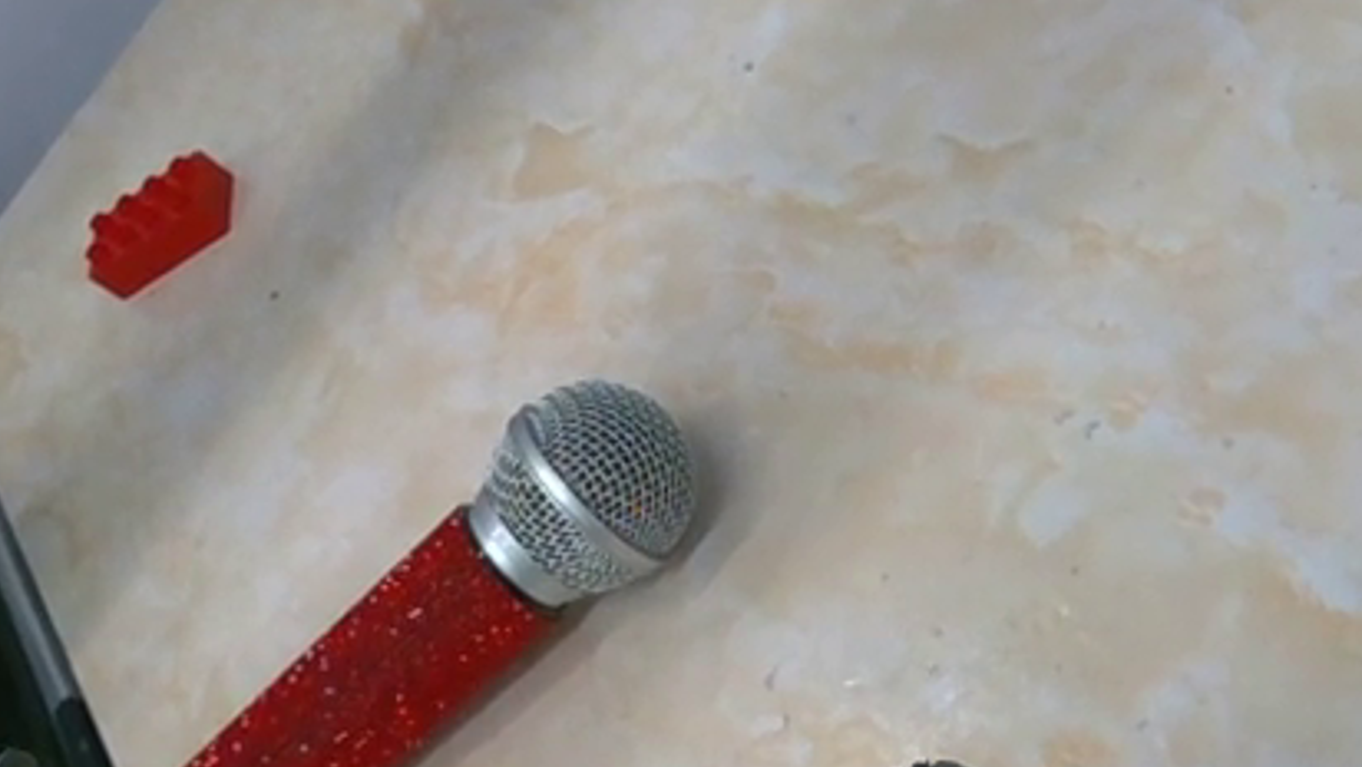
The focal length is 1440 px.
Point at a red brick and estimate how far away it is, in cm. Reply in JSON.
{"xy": [160, 223], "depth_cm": 56.3}
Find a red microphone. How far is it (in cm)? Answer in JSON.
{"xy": [365, 702], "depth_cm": 36.7}
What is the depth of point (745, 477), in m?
0.36
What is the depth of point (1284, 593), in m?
0.27
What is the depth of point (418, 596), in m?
0.36
